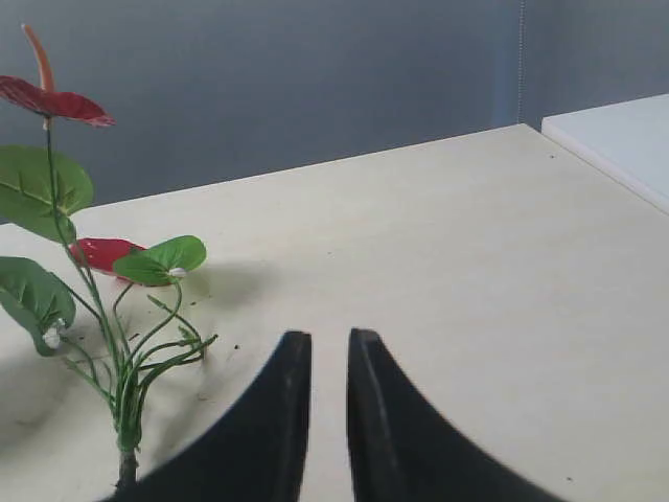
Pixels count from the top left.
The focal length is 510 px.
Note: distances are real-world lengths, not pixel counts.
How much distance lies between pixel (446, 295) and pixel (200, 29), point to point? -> Somewhere around 60.3 cm.
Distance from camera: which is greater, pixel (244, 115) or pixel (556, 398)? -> Pixel (244, 115) is further.
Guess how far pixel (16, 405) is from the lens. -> That's 38.5 cm.
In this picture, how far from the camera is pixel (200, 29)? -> It's about 80.2 cm away.
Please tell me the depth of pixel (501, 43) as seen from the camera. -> It's roughly 85.2 cm from the lens.
